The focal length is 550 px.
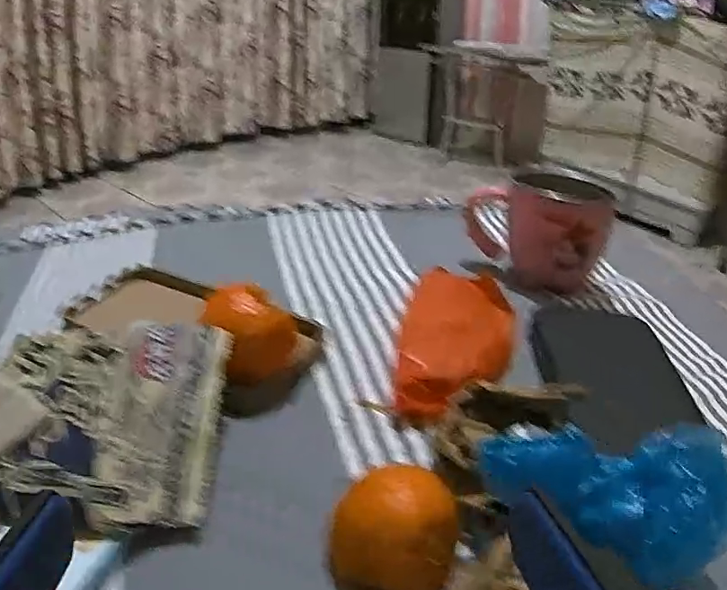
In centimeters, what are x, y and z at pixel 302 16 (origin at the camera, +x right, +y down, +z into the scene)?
(-26.8, -142.2, 256.8)

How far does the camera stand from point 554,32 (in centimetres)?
198.6

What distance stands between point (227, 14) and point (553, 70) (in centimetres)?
146.3

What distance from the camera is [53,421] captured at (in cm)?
19.1

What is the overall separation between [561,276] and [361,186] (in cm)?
181.7

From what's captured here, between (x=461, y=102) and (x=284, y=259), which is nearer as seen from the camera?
(x=284, y=259)

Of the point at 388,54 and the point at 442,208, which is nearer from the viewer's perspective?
the point at 442,208

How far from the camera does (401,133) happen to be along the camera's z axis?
289.4 centimetres

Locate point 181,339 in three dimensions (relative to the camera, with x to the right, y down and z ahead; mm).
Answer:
(-76, 18, 222)

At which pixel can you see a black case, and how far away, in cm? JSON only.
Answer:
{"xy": [612, 365], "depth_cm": 26.9}

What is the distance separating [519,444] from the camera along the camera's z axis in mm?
160

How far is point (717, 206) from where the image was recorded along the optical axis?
1.893 m

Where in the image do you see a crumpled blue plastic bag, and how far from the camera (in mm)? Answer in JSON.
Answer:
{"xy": [630, 490], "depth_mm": 144}

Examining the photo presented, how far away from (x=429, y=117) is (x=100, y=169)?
64.31 inches

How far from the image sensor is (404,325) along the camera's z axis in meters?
0.276

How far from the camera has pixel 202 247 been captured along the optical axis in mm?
391

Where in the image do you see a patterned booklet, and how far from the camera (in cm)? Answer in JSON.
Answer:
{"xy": [127, 427], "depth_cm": 19.1}

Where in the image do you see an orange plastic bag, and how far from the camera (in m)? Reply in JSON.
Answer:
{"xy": [450, 338], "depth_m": 0.273}

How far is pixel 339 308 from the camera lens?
32.7 centimetres

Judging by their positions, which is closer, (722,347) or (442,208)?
(722,347)

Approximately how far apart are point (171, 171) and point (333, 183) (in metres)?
0.696

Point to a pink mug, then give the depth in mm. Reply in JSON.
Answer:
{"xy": [554, 230], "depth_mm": 342}
